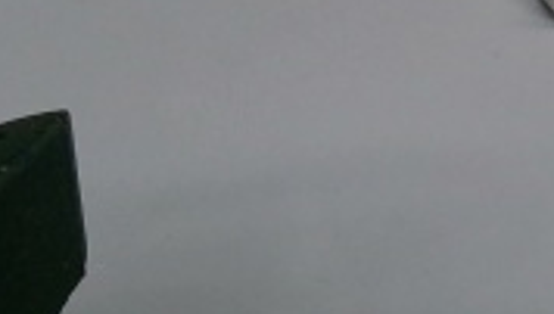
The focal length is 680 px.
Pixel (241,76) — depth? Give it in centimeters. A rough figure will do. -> 23 cm
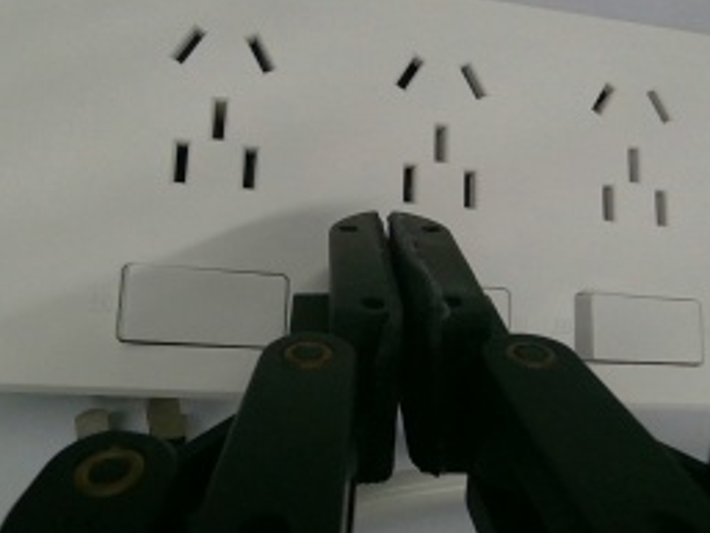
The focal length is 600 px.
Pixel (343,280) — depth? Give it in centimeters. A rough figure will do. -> 8 cm
